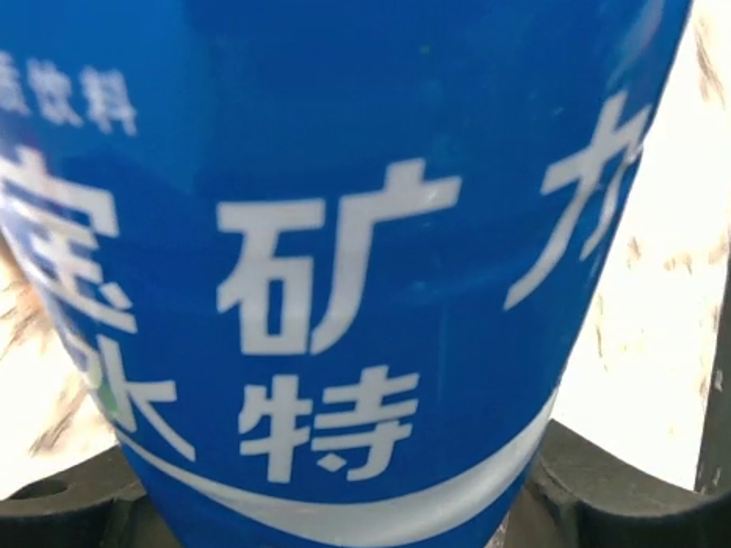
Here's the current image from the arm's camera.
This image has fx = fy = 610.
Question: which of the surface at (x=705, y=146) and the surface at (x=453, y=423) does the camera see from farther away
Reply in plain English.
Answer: Of the surface at (x=705, y=146) and the surface at (x=453, y=423), the more distant from the viewpoint is the surface at (x=705, y=146).

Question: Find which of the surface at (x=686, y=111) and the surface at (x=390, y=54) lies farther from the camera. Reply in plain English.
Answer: Between the surface at (x=390, y=54) and the surface at (x=686, y=111), the one that lies farther from the camera is the surface at (x=686, y=111).

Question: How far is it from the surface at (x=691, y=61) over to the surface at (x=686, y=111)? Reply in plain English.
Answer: The straight-line distance between the surface at (x=691, y=61) and the surface at (x=686, y=111) is 4.8 centimeters.

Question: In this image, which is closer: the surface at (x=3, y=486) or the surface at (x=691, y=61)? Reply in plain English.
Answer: Of the surface at (x=3, y=486) and the surface at (x=691, y=61), the one in front from the camera's view is the surface at (x=3, y=486).

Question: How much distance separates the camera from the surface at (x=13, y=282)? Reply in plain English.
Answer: Along the camera's viewing axis, the surface at (x=13, y=282) is 34.7 centimeters out.

